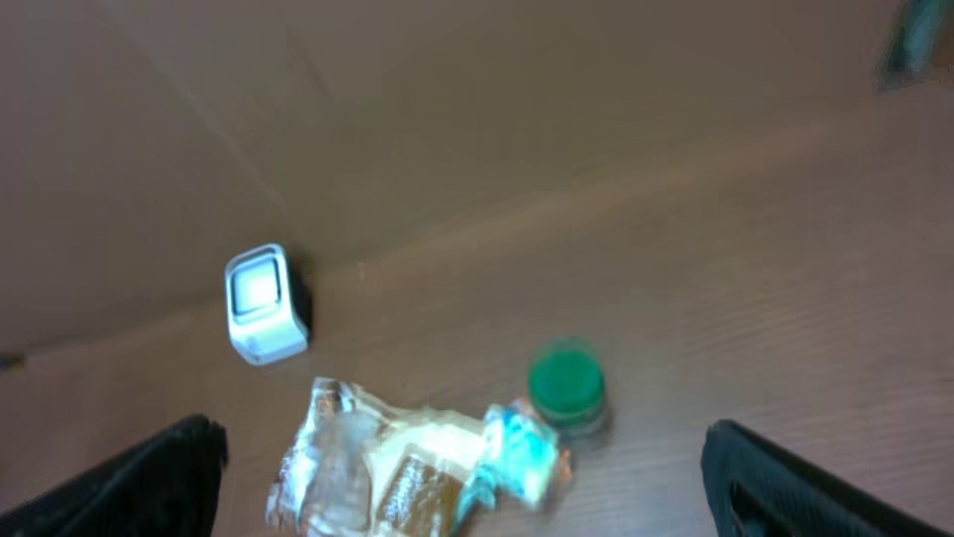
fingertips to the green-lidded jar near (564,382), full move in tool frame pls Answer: 7.7 cm right, 19.4 cm down and 26.8 cm forward
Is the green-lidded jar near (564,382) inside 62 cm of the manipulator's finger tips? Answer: Yes
